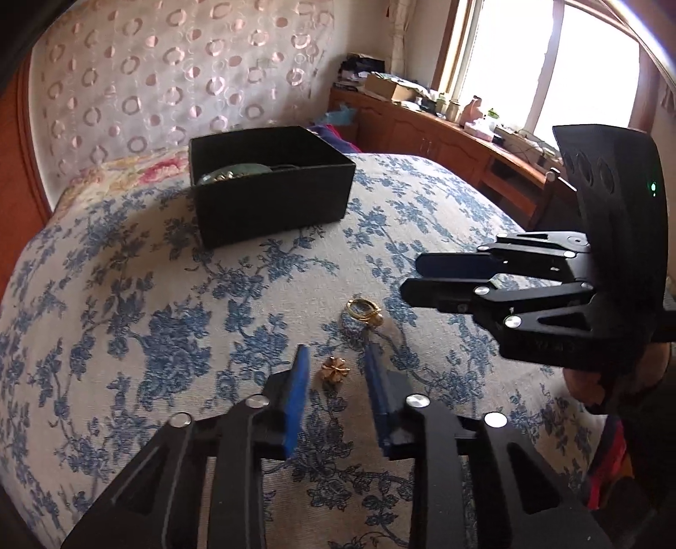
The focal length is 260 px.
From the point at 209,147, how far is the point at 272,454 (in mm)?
273

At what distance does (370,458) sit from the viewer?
0.108 meters

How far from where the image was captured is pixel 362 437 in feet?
0.378

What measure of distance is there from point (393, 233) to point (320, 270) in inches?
3.45

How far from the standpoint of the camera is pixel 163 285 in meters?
0.154

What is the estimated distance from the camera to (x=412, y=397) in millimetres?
78

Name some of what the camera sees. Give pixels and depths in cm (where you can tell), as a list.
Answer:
- patterned curtain (169,85)
- small gold flower earring (334,372): 13.3 cm
- gold ring (361,311)

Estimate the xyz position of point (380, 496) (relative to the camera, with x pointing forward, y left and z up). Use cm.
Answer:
(9.5, -2.1, -10.1)

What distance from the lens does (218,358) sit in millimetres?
131

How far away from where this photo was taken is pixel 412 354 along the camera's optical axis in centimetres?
15.3

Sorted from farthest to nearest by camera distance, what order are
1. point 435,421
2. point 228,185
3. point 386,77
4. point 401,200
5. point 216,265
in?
point 386,77, point 401,200, point 216,265, point 228,185, point 435,421

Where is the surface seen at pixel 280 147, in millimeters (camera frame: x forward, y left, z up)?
(261, 65, 160)

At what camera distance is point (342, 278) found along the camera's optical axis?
0.185 m

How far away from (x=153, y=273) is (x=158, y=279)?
0.033 feet

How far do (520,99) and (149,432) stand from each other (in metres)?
2.055

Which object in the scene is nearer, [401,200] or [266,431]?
[266,431]

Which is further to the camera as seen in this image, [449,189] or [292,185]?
[449,189]

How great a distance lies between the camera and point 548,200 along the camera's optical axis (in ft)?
1.877
